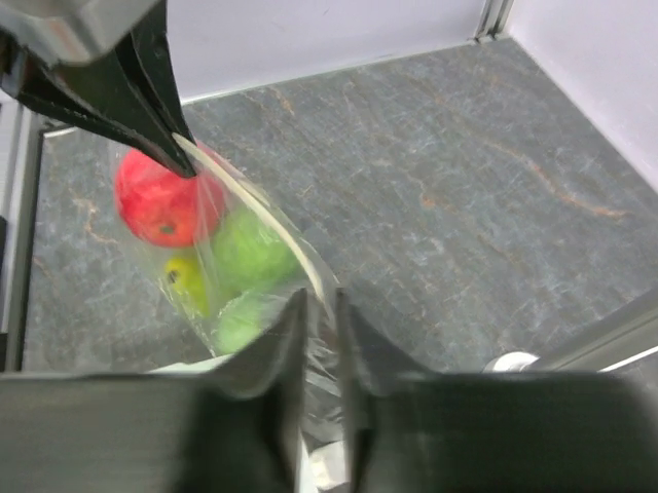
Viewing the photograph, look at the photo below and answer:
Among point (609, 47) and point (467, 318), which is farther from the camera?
point (609, 47)

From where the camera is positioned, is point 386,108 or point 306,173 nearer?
point 306,173

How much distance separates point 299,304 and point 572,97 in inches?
23.48

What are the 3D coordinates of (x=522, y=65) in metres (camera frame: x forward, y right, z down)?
(0.593, 0.292, -0.272)

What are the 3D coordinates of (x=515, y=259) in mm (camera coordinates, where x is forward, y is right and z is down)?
(425, 200, 12)

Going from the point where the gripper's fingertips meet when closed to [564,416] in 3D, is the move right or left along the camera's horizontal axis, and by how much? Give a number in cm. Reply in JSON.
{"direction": "right", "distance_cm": 2.1}

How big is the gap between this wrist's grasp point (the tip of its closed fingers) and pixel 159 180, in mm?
150

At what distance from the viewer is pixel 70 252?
43.6cm

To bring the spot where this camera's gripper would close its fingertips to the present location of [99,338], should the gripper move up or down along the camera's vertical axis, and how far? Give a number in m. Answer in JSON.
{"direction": "down", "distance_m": 0.067}

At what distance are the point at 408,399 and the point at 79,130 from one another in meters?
0.624

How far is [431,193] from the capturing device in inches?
18.56

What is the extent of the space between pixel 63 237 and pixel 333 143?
1.099 feet

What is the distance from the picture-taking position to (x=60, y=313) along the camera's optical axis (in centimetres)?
39.9

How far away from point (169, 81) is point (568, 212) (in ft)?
1.476

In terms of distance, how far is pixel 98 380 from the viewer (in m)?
0.035

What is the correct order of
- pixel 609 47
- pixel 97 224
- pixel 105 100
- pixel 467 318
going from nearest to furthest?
pixel 105 100 < pixel 467 318 < pixel 97 224 < pixel 609 47

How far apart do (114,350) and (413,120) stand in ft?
1.455

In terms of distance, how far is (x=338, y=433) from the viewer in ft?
1.098

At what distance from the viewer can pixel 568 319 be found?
0.389 m

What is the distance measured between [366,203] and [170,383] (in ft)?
1.441

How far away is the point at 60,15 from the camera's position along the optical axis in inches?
3.67

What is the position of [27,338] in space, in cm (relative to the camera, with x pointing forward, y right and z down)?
(38.6, -29.1, 8.8)

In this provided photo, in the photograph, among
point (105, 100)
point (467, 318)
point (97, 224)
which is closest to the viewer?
point (105, 100)

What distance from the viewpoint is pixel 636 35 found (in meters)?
0.464

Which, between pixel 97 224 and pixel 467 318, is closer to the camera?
pixel 467 318

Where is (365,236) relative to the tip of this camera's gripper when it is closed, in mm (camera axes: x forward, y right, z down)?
(293, 44, -33)

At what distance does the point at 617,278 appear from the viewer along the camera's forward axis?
41.1 centimetres
